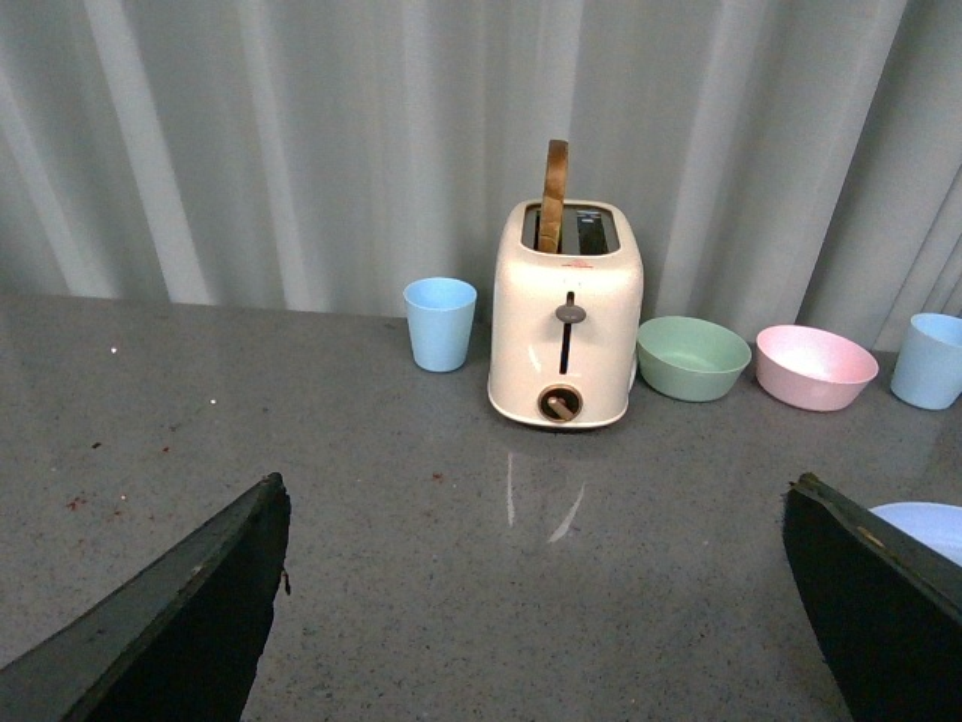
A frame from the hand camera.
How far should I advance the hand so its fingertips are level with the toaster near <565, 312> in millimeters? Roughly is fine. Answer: 360mm
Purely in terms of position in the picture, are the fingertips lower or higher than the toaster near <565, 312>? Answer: lower
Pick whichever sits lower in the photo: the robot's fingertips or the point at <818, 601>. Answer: the point at <818, 601>
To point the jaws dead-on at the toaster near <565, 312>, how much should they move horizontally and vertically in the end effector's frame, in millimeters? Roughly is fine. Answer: 60mm right / 130mm down
